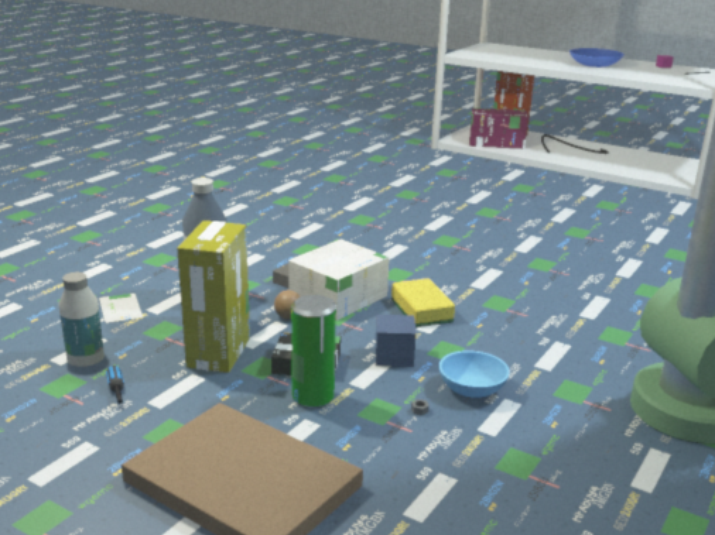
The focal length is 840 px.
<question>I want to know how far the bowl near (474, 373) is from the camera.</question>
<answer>The depth is 3.6 ft.</answer>
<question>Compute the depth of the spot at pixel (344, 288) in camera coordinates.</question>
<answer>4.0 ft or so.</answer>
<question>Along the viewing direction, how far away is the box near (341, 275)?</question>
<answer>It's about 4.0 ft away.</answer>
